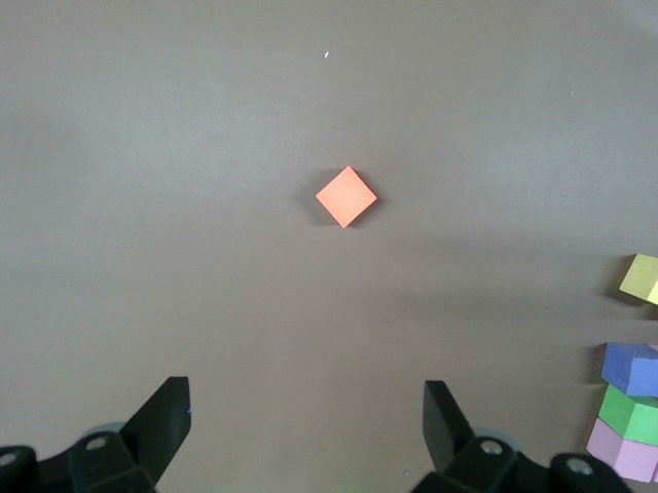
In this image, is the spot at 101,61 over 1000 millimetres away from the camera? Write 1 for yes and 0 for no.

0

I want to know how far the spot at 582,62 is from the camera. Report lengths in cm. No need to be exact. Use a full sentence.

Seen from the camera, the spot at 582,62 lies at a depth of 57 centimetres.

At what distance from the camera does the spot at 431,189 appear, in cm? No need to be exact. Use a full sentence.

The distance from the camera to the spot at 431,189 is 60 centimetres.

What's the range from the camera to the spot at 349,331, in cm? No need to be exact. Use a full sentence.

In camera coordinates, the spot at 349,331 has a depth of 64 centimetres.

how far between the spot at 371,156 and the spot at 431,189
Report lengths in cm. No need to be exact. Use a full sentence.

The spot at 431,189 lies at a distance from the spot at 371,156 of about 10 centimetres.

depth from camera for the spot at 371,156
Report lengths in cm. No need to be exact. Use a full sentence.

The spot at 371,156 has a depth from the camera of 60 centimetres.

